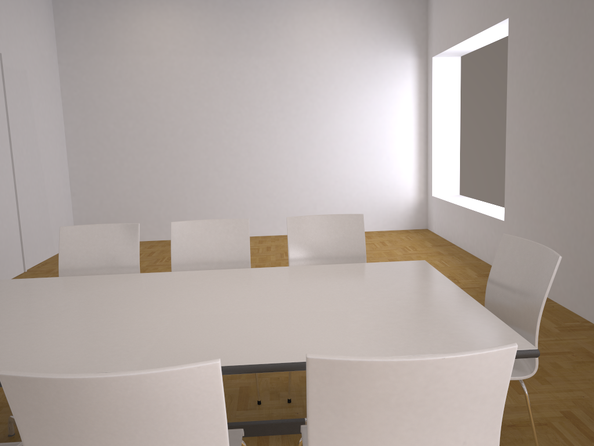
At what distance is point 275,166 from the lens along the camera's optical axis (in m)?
7.47

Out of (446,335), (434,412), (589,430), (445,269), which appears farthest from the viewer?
(445,269)

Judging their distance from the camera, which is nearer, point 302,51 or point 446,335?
point 446,335

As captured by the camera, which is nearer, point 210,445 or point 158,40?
point 210,445

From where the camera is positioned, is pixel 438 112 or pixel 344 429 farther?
pixel 438 112

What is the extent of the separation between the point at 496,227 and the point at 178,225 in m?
3.52

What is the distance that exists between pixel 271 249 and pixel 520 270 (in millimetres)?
4617

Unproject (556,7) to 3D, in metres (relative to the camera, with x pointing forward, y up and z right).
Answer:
(4.03, 1.60, 2.03)

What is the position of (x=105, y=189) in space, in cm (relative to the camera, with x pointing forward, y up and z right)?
(739, 33, -275)

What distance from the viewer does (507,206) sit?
5.02 metres

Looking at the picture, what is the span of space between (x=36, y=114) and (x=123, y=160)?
51.3 inches

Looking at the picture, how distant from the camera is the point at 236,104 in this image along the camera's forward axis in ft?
24.0

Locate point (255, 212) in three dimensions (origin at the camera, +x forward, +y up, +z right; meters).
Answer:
(7.55, -0.01, -0.61)

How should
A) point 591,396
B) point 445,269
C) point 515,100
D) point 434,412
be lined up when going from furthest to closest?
point 445,269 → point 515,100 → point 591,396 → point 434,412

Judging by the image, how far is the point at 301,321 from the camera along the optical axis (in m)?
1.92

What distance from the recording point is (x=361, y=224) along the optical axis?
3152 mm

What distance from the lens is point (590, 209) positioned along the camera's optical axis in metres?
3.70

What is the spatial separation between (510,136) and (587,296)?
1.75m

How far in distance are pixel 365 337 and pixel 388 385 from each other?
613 mm

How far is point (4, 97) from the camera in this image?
18.4 feet

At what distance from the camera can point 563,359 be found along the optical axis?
3.16m

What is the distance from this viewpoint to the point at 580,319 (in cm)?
381

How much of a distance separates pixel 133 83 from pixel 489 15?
469 cm
